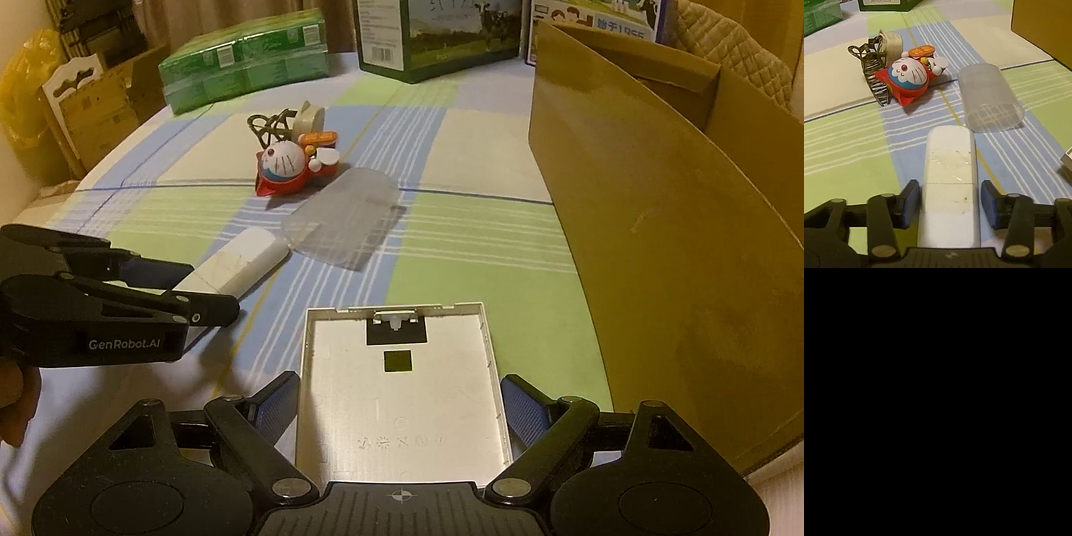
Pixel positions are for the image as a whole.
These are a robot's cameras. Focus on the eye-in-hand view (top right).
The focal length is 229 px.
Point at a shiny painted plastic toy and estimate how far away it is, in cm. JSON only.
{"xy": [907, 79], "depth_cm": 21.3}
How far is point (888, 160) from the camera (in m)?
0.188
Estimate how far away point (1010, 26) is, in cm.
35.8
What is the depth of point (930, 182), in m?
0.152
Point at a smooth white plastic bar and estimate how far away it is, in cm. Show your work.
Position in the image: (949, 180)
Edges: (922, 186), (977, 186)
Apparent size = 977 − 922 = 55 px
Physical size ≈ 3.7 cm
Depth = focal length × physical size ÷ apparent size = 229 × 3.7 ÷ 55 = 15.4 cm
